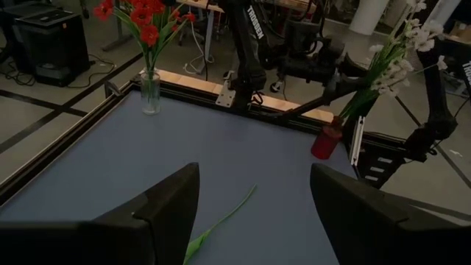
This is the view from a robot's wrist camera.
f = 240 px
Input: Guess the length of the small red vase. Round it.
Output: Around 13 centimeters
Input: Could you tell me whether the small red vase would fit into a gap 9 centimeters wide? Reply YES or NO.
Output: YES
Input: I want to know how far the small red vase is from the camera. Round it.
Output: Around 66 centimeters
